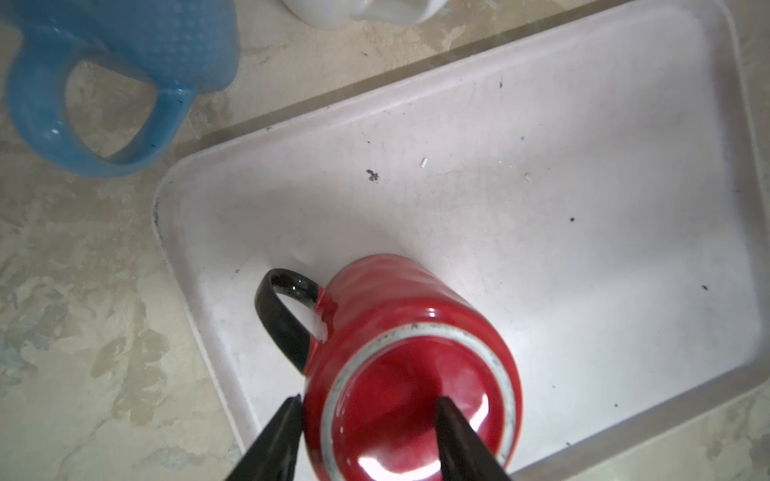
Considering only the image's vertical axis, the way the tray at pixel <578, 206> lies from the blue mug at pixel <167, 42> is down.
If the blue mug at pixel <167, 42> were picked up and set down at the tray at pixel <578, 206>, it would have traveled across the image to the right.
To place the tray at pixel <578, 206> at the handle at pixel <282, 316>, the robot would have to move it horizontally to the left in the image.
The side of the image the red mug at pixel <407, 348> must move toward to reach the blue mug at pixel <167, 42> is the left.
